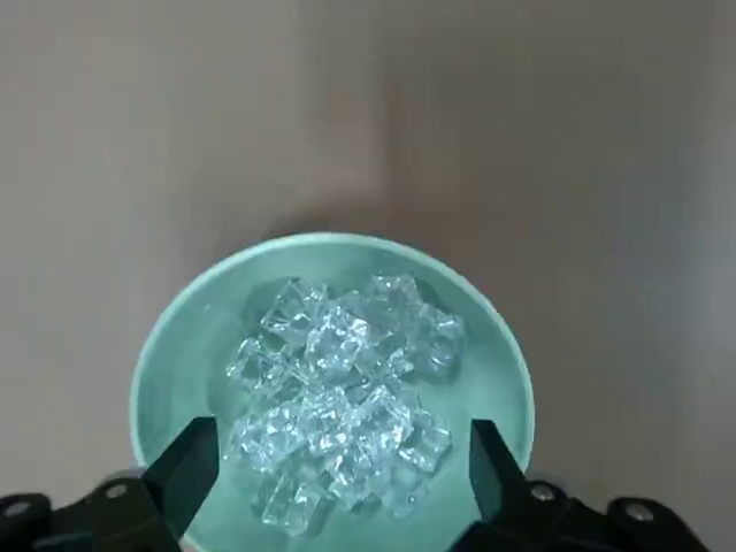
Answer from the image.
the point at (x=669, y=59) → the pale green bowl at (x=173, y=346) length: 9 inches
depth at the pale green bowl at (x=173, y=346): 6 inches
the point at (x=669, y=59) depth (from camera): 7 inches
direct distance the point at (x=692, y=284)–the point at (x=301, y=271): 7 inches
